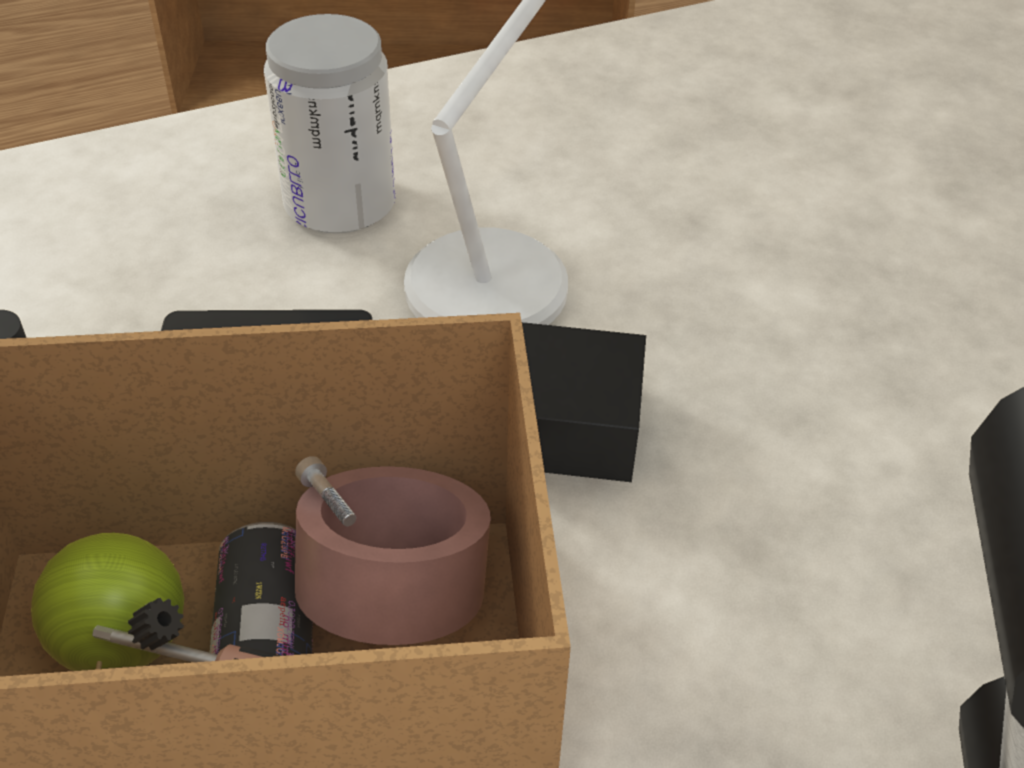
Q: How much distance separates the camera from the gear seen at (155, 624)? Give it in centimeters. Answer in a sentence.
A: The gear seen at (155, 624) appears at a camera distance of 57.7 centimeters.
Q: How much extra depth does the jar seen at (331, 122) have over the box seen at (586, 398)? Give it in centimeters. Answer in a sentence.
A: The range offset of the jar seen at (331, 122) beyond the box seen at (586, 398) is 11.4 centimeters.
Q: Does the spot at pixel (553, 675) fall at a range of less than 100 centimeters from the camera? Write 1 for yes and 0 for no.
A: 1
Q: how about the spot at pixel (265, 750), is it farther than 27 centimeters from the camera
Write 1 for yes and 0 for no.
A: 1
